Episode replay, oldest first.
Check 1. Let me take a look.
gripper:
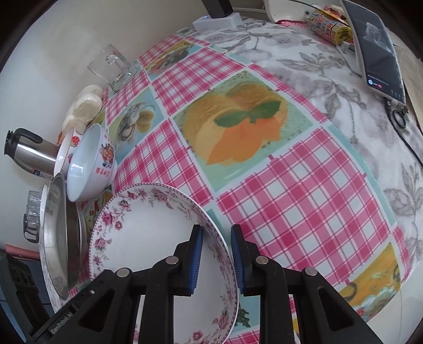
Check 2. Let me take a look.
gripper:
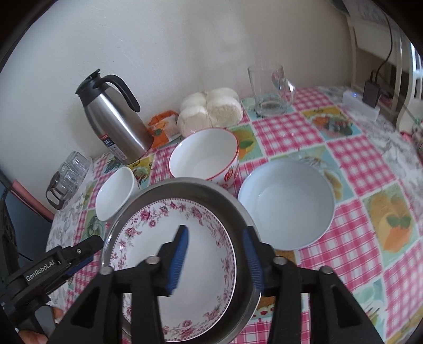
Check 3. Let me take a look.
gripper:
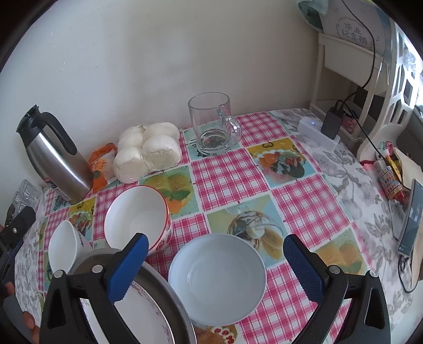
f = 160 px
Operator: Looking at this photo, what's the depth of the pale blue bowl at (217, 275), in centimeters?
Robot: 19.2 centimeters
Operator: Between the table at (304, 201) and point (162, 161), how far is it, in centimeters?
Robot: 28.2 centimeters
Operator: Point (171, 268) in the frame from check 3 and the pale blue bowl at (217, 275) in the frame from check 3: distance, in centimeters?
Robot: 6.1 centimeters
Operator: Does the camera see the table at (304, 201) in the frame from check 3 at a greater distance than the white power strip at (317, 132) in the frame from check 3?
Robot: no
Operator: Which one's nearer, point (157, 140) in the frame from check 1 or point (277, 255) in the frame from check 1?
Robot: point (277, 255) in the frame from check 1
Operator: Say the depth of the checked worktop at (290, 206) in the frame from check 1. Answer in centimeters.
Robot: 11.7 centimeters
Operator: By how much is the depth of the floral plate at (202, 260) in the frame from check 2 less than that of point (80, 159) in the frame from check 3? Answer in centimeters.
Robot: 12.6 centimeters
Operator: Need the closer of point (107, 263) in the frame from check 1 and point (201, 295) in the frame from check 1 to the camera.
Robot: point (201, 295) in the frame from check 1
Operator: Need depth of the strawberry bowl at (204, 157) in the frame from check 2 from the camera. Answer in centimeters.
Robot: 30.5 centimeters
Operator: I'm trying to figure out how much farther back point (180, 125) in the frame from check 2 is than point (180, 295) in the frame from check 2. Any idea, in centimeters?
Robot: 17.6 centimeters
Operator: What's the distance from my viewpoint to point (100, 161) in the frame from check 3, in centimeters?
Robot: 32.6 centimeters
